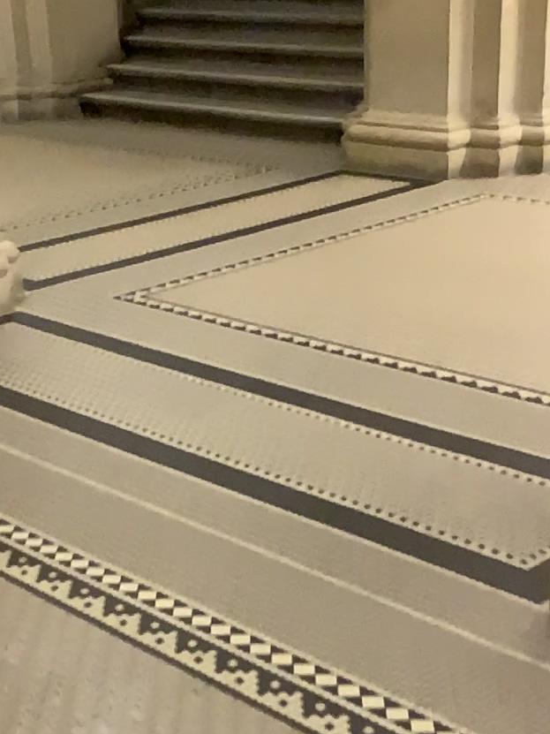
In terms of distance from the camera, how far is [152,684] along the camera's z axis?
278cm

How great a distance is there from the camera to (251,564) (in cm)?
328

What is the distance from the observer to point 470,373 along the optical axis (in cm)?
452

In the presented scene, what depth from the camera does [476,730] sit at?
258 cm

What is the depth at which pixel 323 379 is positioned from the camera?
14.9 feet

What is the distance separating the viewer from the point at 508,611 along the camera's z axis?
3.01 m

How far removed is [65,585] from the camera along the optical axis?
320 centimetres
